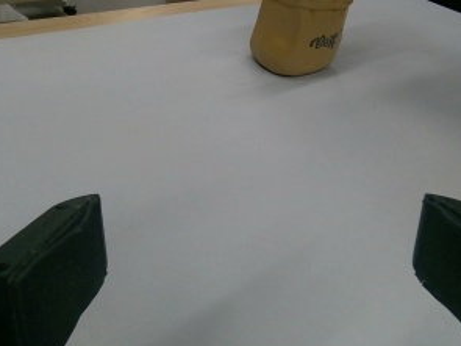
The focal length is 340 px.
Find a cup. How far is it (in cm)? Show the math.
Pixel: (297, 39)
Endpoints: (250, 38), (341, 38)
Size in the image = 341 − 250 = 91 px
Actual size ≈ 8.3 cm
Depth = focal length × actual size ÷ size in the image = 340 × 8.3 ÷ 91 = 31.0 cm
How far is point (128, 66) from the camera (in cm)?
30.3
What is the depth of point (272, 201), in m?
0.203
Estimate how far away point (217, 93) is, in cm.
28.4
